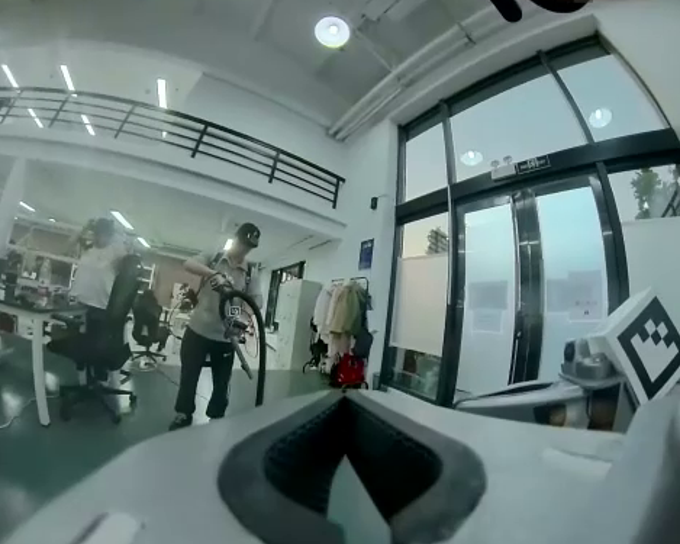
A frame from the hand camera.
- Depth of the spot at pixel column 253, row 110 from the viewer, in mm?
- About 3118 mm.
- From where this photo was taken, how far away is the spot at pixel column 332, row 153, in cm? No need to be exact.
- About 395 cm.
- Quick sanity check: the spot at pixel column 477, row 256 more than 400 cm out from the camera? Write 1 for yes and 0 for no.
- 0
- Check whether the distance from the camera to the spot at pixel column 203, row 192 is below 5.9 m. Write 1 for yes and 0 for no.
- 1
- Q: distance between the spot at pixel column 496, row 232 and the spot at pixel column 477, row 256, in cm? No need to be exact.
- About 30 cm.
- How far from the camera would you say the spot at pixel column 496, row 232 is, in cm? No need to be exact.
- About 189 cm.
